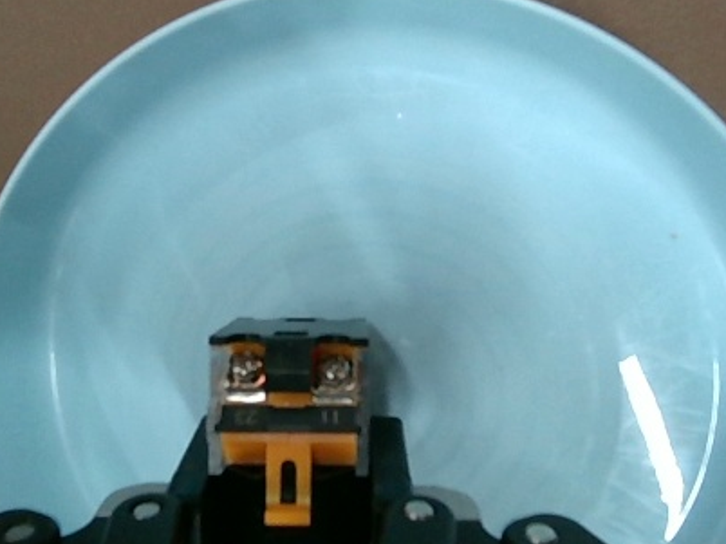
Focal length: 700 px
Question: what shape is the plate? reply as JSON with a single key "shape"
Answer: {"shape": "round"}

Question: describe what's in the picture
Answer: A black gripper at the bottom edge is around a small orange and black electrical part with screw terminals, over a pale blue plate on a brown surface.

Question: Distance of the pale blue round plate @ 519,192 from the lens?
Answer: 15.0 centimetres

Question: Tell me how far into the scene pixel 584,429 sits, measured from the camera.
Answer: 16.1 centimetres

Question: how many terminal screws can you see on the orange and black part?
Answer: There are two terminal screws visible.

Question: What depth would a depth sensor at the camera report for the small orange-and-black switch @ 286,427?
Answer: 13.5 centimetres

